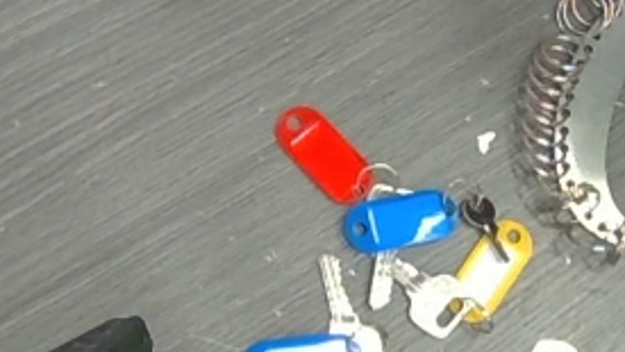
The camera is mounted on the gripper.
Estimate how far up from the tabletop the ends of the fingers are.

about 21.5 centimeters

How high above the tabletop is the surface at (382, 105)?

about 0.0 centimeters

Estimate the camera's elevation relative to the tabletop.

about 36.3 centimeters

